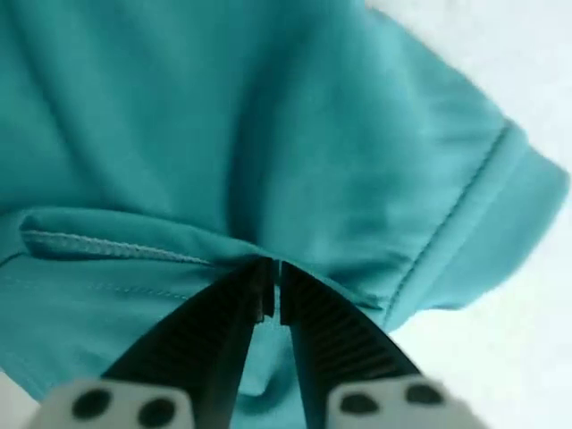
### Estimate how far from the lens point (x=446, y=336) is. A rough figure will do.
Approximately 16 centimetres

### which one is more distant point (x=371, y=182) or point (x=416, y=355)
Point (x=416, y=355)

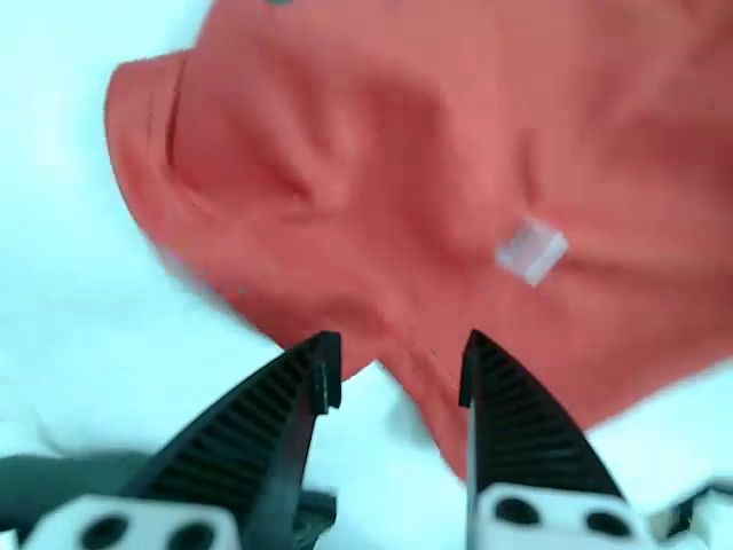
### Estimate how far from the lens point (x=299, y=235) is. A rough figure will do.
Approximately 18 centimetres

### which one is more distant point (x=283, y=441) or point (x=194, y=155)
Point (x=194, y=155)

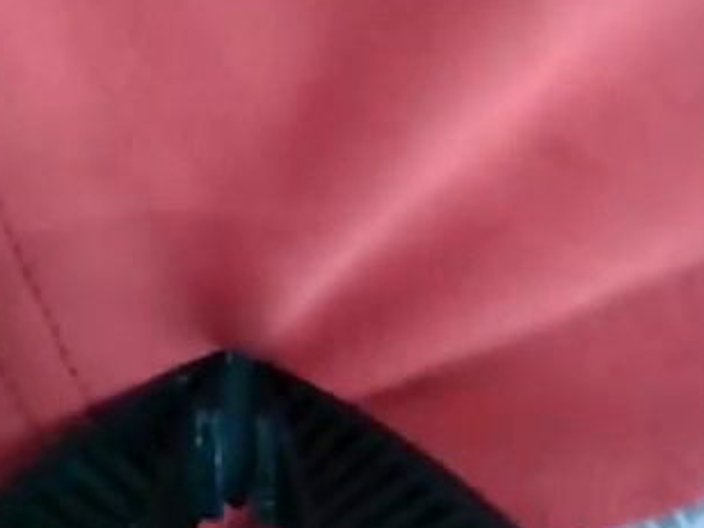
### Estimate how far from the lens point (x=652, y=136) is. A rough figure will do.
Approximately 13 centimetres

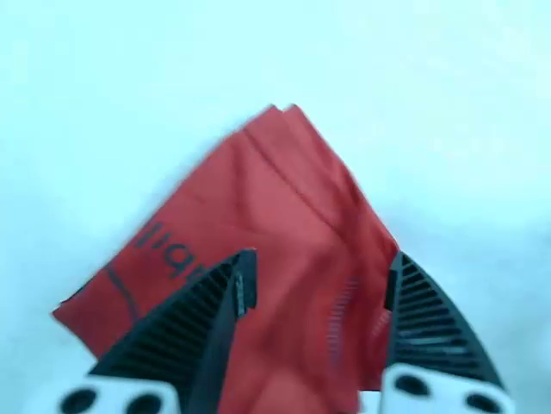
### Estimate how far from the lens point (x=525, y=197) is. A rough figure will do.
Approximately 20 centimetres

